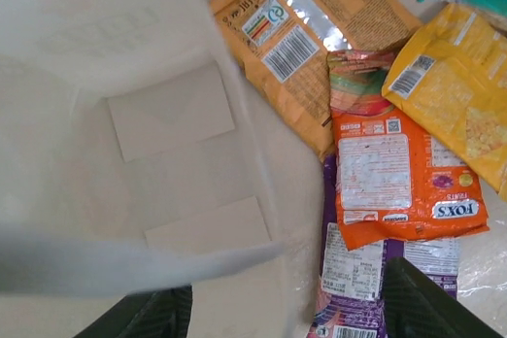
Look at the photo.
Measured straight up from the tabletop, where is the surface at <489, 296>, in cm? 0.0 cm
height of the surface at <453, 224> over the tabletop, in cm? 2.8 cm
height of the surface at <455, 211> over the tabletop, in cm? 3.2 cm
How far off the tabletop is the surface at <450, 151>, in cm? 3.6 cm
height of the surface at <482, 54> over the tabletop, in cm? 3.2 cm
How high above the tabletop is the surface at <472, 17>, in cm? 2.3 cm
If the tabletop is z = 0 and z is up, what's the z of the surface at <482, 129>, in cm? 4.0 cm
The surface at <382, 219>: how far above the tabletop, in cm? 3.7 cm
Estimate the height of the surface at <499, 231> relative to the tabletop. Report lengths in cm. 0.0 cm
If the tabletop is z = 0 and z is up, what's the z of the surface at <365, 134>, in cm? 3.2 cm
